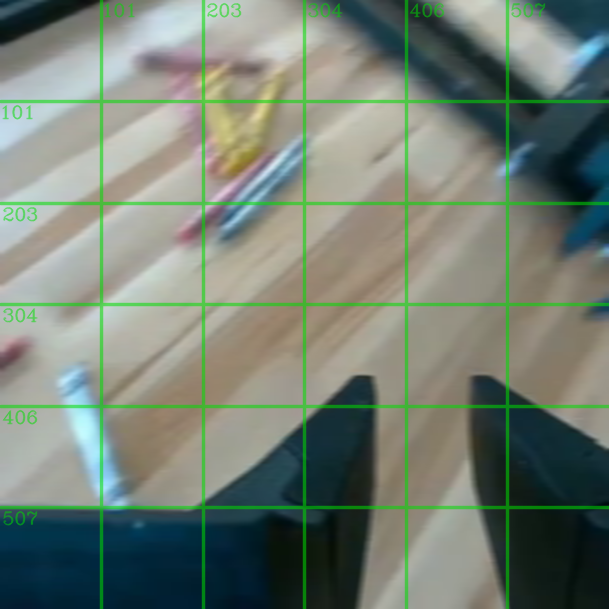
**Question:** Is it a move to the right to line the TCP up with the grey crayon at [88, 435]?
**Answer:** No.

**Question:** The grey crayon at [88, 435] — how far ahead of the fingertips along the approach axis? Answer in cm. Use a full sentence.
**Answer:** The approach-axis offset between the TCP and the grey crayon at [88, 435] is 14.1 cm.

